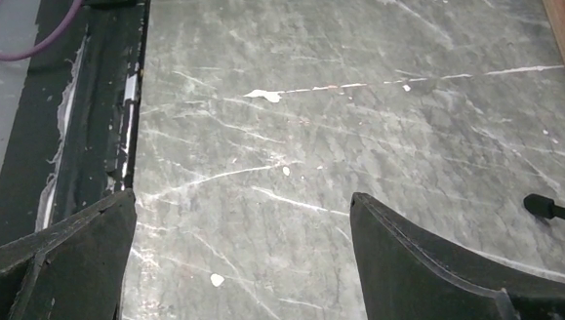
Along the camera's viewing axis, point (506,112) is 39 centimeters out.
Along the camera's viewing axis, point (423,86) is 41 centimeters out.
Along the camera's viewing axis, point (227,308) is 31 centimeters out.
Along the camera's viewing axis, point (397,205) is 35 centimeters out.
